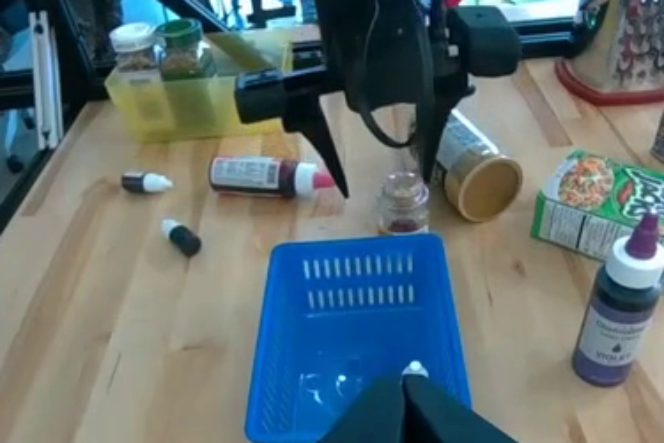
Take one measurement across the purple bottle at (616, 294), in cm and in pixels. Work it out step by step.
True span ≈ 3.2 cm
Endpoints: (594, 287), (654, 307)
Apparent span = √((654 - 594)² + (307 - 287)²) = 63 px
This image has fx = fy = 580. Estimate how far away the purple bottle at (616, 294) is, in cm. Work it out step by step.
Distance = focal length · true span / apparent span = 580 · 3.2 / 63 = 29.5 cm
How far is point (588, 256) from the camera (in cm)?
43.3
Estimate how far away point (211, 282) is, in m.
0.452
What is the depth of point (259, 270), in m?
0.457
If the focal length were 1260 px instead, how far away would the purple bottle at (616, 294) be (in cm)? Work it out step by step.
Distance = focal length · true span / apparent span = 1260 · 3.2 / 63 = 64.0 cm
